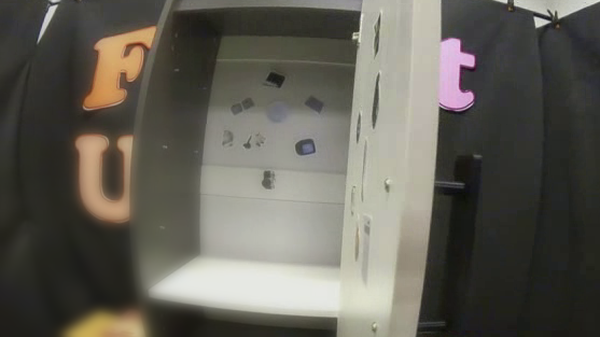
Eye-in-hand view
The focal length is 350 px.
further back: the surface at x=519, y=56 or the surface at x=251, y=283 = The surface at x=519, y=56.
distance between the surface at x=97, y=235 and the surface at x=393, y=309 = 113.5 centimetres.
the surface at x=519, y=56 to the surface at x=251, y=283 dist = 124.6 centimetres.
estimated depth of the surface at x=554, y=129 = 100.0 centimetres.
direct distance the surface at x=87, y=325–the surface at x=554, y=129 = 177.0 centimetres.
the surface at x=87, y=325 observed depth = 83.3 centimetres.
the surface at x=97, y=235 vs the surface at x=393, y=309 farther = The surface at x=97, y=235.
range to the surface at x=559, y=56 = 100.2 centimetres.
